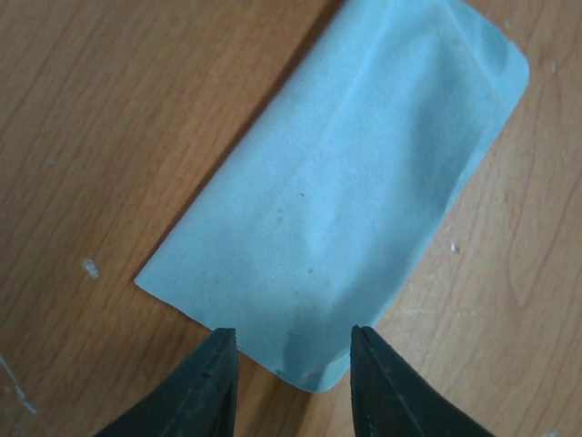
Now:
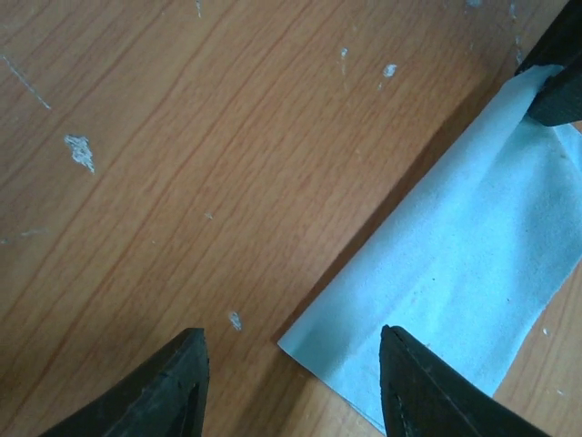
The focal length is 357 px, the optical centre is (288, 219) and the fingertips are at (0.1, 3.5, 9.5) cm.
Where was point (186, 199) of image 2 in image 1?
[24, 146]
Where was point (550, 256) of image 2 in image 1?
[445, 153]
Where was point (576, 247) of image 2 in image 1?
[472, 138]
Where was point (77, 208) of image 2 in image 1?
out of view
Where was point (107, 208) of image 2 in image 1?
out of view
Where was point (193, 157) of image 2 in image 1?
[27, 101]
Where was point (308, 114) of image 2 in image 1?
[152, 37]
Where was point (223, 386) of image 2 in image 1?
[84, 337]
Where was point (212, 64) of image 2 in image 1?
out of view
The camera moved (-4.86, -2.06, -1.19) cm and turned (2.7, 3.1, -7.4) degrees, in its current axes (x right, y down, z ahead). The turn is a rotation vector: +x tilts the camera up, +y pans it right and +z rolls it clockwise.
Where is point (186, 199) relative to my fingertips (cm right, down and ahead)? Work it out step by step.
Same point in image 1: (24, 146)
Lens distortion: small
With the camera's turn undone = (24, 146) rotated by (-2.7, -3.1, 7.4) degrees = (7, 125)
Disparity in x = 7 - 186 = -179 px
Pixels from centre = 7 - 288 = -281 px
Depth = (focal length × move right - pixels from centre × move ahead) / disparity = (357 × (-4.86) - (-281) × (-1.19)) / (-179) = (-1735.02 - 334.39) / (-179) = -2069.41 / (-179) = 11.6 cm
Right of the camera = (x - centre x) × depth / focal length = (186 - 288) × 11.6 / 357 = -3.3 cm
Down from the camera = (y - centre y) × depth / focal length = (199 - 219) × 11.6 / 357 = -0.6 cm
Offset = (right, down, depth) - fingertips = (-3.3, -0.6, 11.6) - (0.1, 3.5, 9.5) = (-3.4, -4.1, 2.1) cm
Would closing now pinch that exact spot? no
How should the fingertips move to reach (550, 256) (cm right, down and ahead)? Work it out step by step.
Same point in image 1: (445, 153)
Lens distortion: small
With the camera's turn undone = (445, 153) rotated by (-2.7, -3.1, 7.4) degrees = (427, 190)
Disparity in x = 427 - 550 = -123 px
Pixels from centre = 427 - 288 = 139 px
Depth = (focal length × move right - pixels from centre × move ahead) / disparity = (357 × (-4.86) - 139 × (-1.19)) / (-123) = (-1735.02 - (-165.41)) / (-123) = -1569.61 / (-123) = 12.8 cm
Right of the camera ≈ 9.6 cm
Down from the camera ≈ 1.3 cm
Offset = (right, down, depth) - fingertips = (9.6, 1.3, 12.8) - (0.1, 3.5, 9.5) = (9.5, -2.2, 3.3) cm
Would closing now pinch that exact spot? no
